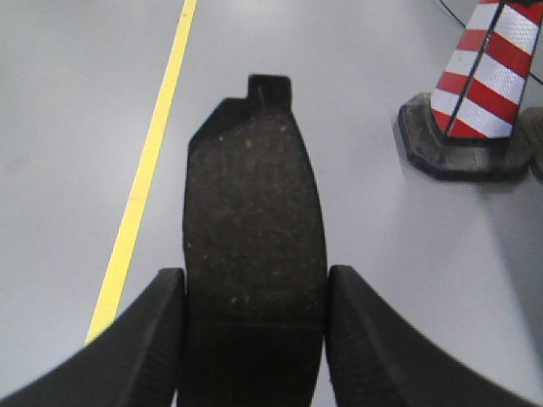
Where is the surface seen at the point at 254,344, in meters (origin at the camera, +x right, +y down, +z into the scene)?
(-0.004, 0.032, 0.110)

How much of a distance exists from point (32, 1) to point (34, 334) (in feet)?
6.288

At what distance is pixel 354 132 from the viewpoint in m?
1.668

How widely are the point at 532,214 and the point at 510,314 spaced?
40.8 centimetres

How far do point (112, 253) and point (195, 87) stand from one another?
2.968 ft

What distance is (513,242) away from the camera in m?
1.491

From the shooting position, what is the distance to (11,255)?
3.752ft

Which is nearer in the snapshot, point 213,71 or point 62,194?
point 62,194

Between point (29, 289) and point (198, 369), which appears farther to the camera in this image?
point (29, 289)

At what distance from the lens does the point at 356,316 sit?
0.312ft

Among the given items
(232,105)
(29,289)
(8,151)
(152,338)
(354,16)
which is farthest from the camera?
(354,16)

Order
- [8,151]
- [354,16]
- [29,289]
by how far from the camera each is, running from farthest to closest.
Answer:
[354,16] > [8,151] > [29,289]

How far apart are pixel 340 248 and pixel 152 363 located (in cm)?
133.7

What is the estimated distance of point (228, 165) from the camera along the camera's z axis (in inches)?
4.29

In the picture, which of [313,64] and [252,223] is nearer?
[252,223]

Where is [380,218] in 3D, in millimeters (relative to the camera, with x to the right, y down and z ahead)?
(299, 41, 1337)

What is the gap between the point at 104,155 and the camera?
145.6 cm

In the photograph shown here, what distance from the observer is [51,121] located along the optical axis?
1.653 metres

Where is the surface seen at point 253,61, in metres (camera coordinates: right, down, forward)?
(-0.080, -0.653, 2.188)

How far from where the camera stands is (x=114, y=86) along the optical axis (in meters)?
1.830

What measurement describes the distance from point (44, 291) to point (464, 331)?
3.426 feet

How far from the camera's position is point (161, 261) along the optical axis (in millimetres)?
1464

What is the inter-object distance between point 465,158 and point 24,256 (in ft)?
4.405
